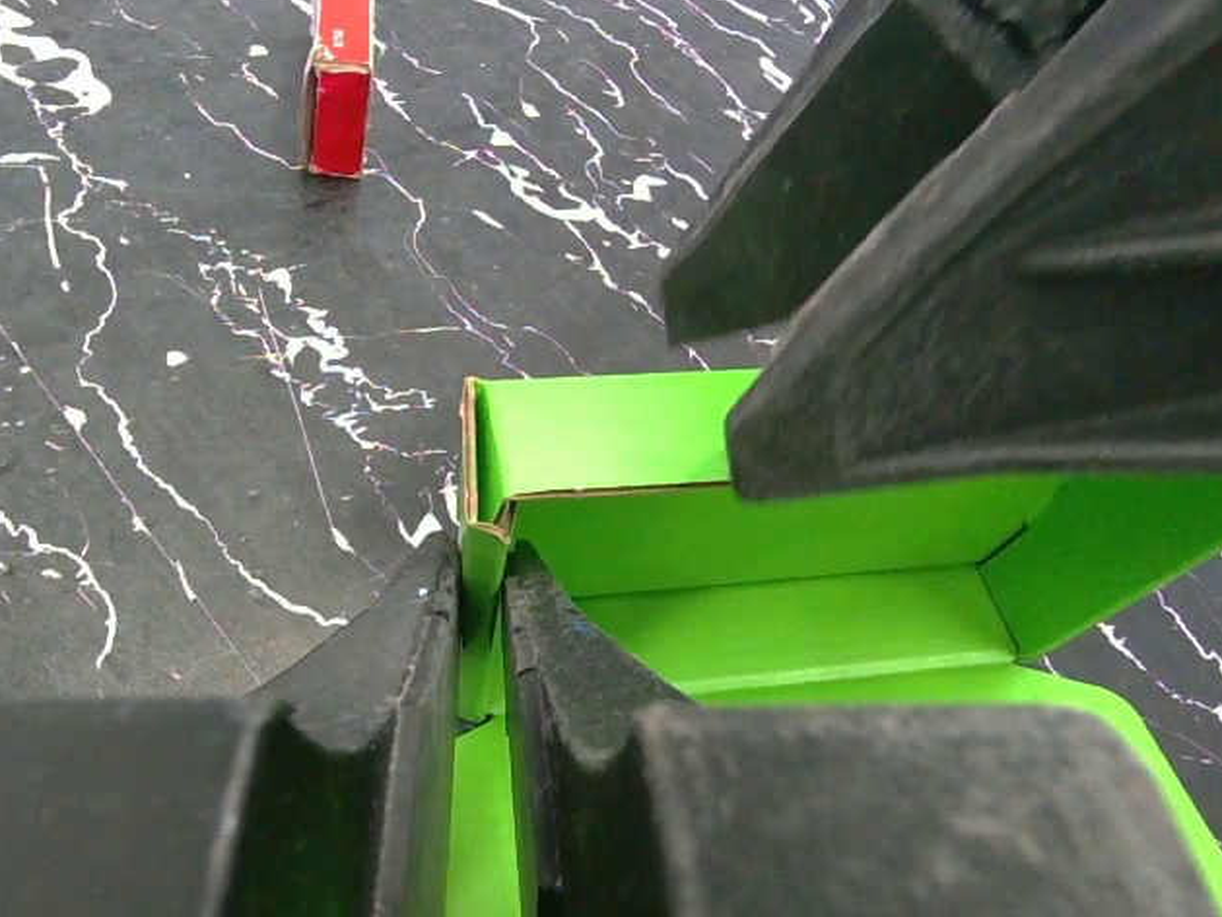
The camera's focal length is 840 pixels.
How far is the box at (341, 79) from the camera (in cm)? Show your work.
Physical span ≈ 1.7 cm
Endpoints: (306, 76), (372, 82)
Span in the image = √((372 − 306)² + (82 − 76)²) = 66 px
Depth = focal length × physical span / span in the image = 840 × 1.7 / 66 = 21.6 cm
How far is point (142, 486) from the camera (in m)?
0.181
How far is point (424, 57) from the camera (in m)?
0.287
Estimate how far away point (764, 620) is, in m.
0.168
